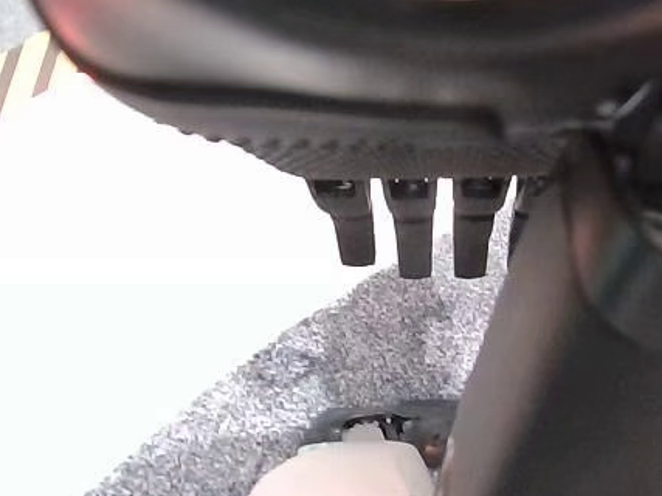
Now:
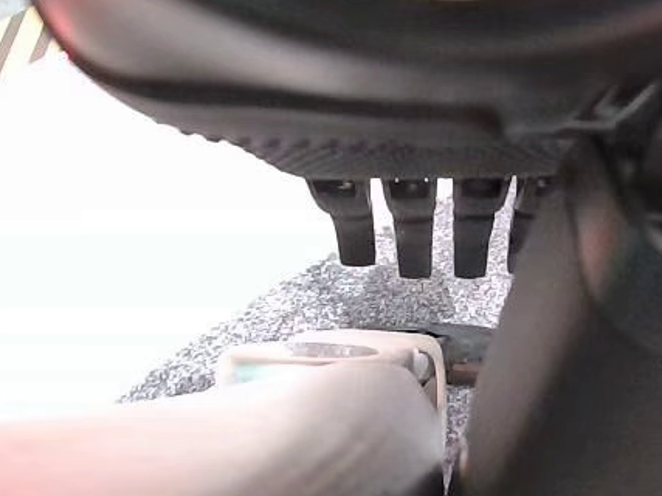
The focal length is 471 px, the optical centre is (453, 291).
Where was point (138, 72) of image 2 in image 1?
on the gripper
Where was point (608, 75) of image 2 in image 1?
on the gripper
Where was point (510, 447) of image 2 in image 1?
on the gripper
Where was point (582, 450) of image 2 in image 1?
on the gripper
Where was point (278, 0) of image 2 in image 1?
on the gripper
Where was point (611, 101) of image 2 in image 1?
on the gripper
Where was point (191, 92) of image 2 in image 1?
on the gripper
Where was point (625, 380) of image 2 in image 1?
on the gripper
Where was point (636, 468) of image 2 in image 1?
on the gripper
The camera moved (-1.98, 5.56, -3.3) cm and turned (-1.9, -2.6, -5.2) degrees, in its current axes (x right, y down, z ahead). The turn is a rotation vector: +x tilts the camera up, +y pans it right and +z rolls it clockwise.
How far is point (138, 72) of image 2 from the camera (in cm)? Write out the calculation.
Same point in image 1: it moves with the camera, so can't triangulate
Estimated depth: about 5.4 cm
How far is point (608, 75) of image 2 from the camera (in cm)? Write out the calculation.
Same point in image 1: it moves with the camera, so can't triangulate
Estimated depth: about 4.9 cm
